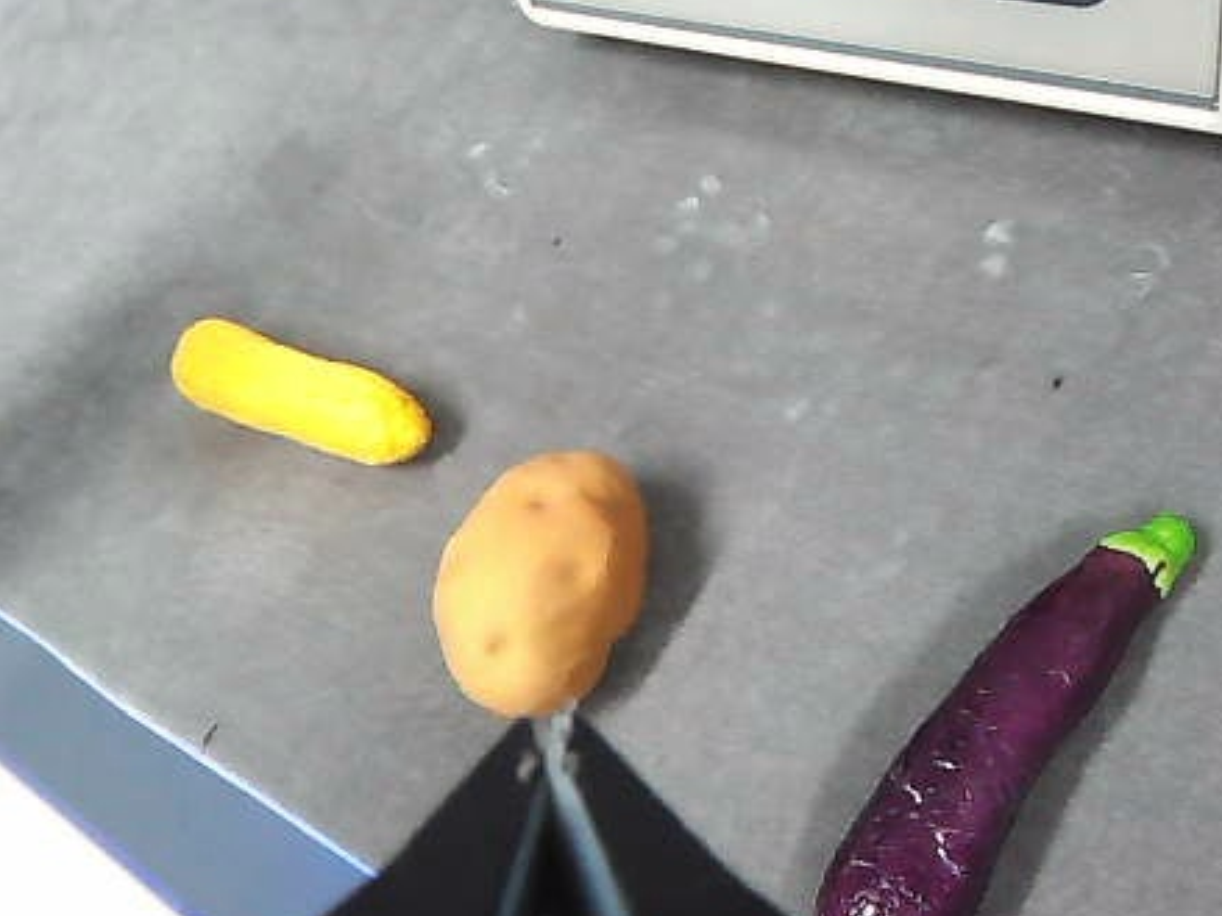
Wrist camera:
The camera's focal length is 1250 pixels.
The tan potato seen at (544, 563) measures 63 millimetres across.
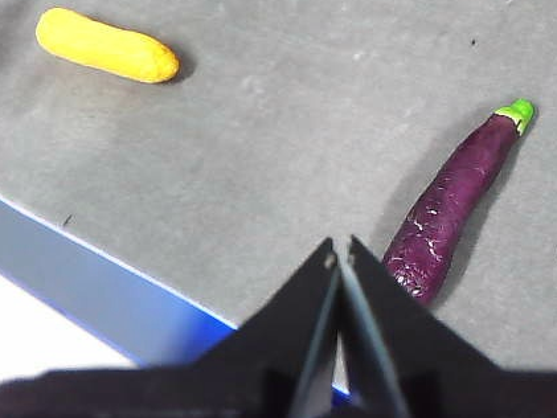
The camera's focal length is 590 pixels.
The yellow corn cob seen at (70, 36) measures 36 millimetres across.
